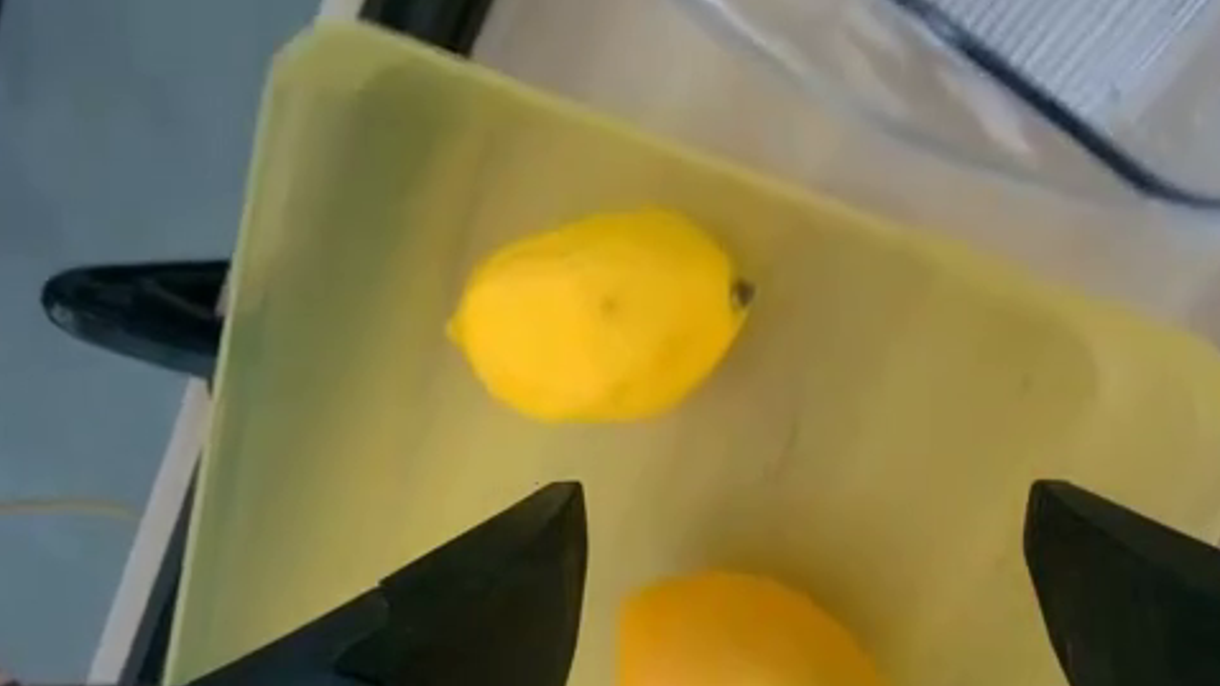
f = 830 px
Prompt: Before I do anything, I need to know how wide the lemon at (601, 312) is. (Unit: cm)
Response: 4.4 centimetres wide.

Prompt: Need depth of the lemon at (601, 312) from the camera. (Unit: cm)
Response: About 17.1 centimetres.

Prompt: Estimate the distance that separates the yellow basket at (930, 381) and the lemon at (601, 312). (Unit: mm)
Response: They're about 83 millimetres apart.

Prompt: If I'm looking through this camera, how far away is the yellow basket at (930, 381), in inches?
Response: 7.9 inches or so.

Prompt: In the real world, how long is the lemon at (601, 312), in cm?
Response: That's around 6.2 centimetres.

